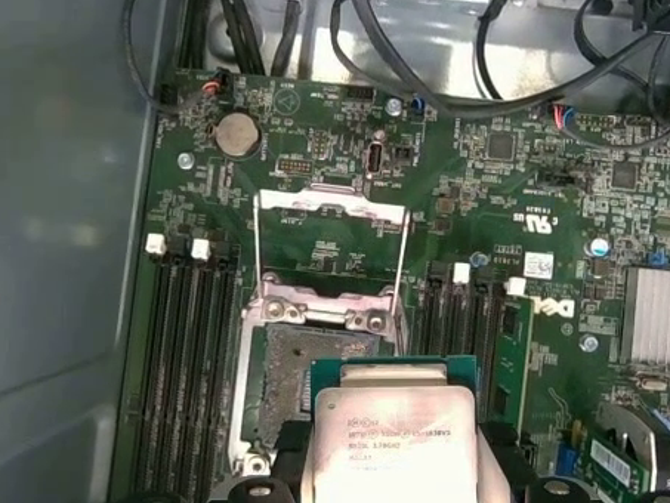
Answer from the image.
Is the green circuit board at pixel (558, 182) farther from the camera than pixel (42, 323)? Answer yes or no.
yes

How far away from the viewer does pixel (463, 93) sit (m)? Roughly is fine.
approx. 0.28 m

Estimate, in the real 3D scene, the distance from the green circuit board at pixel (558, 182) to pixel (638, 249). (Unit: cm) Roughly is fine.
approx. 5 cm

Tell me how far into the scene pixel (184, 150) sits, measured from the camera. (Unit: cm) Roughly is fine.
approx. 28 cm

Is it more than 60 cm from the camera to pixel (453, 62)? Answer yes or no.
no

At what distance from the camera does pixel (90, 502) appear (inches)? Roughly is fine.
approx. 11 in

